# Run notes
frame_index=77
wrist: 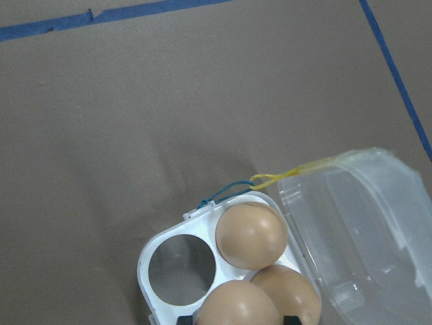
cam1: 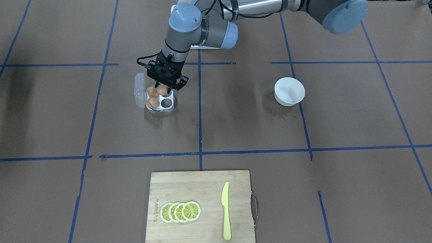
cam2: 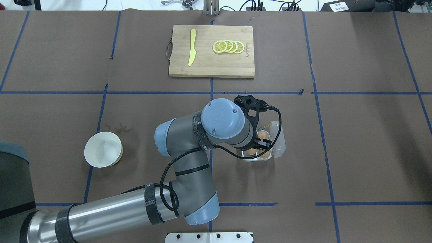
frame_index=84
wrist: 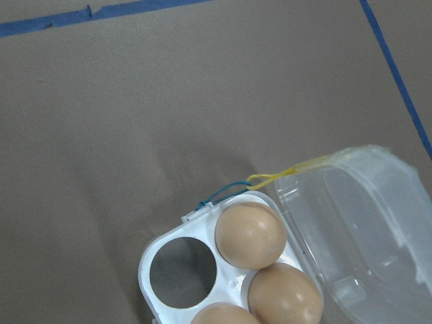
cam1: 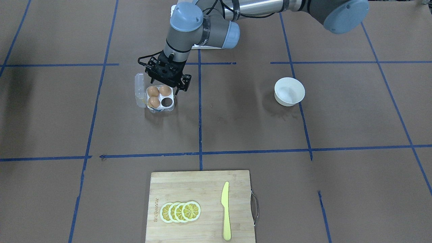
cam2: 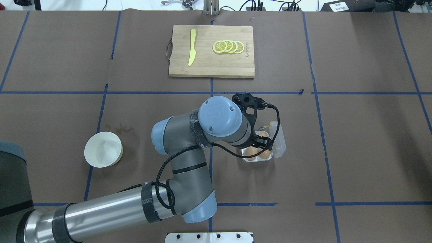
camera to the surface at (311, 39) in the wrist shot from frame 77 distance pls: Approx. 288 millimetres
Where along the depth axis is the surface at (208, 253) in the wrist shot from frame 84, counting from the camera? Approx. 211 millimetres
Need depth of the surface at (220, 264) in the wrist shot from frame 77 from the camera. Approx. 201 millimetres
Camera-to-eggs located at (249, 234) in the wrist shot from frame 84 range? Approx. 185 millimetres
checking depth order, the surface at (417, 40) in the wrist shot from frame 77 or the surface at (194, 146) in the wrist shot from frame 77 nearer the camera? The surface at (194, 146) in the wrist shot from frame 77
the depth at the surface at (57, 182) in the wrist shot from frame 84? Approx. 206 millimetres
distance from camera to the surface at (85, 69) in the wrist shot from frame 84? Approx. 224 millimetres
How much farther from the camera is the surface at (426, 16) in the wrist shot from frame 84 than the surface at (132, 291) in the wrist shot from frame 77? 129 millimetres
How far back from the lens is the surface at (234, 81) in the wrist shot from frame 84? Approx. 256 millimetres
